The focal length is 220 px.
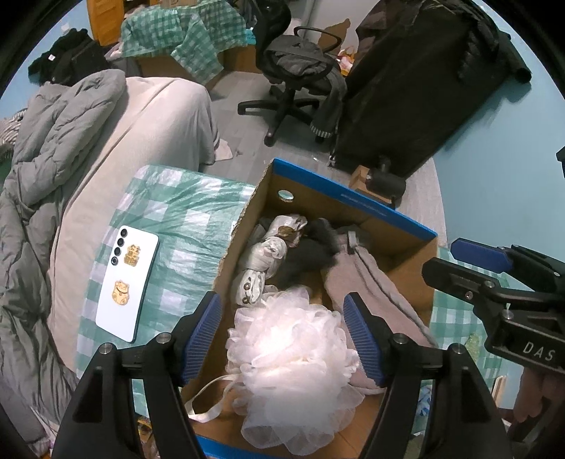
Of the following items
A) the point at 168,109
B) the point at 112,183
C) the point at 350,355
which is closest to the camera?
the point at 350,355

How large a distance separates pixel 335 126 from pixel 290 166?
104.8 cm

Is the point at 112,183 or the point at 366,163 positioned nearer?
the point at 112,183

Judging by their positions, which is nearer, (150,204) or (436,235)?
(436,235)

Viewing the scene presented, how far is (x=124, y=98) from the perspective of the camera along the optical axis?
0.621 m

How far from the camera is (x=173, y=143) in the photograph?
2.283 feet

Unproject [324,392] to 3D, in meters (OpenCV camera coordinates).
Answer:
(0.036, 0.129, 0.146)

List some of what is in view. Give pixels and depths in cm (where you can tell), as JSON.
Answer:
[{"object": "bed", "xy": [170, 117], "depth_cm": 65.2}, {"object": "dark wardrobe", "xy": [424, 81], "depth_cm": 53.4}, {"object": "grey duvet", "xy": [53, 148]}, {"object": "walls", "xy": [494, 148]}, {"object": "black office chair", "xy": [273, 22]}]

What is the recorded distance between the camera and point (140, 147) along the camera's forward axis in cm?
58.5

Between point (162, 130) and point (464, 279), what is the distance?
870mm

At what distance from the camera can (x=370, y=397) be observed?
0.681 ft

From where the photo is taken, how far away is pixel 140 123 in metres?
0.604

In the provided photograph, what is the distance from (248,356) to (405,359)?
136 millimetres

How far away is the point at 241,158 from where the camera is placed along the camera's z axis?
1146 mm

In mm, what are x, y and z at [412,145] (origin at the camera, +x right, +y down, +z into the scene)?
(651, -461, 867)

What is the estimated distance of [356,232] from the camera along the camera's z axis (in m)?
0.262

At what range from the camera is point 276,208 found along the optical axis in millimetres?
300

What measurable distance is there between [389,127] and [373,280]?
901 mm
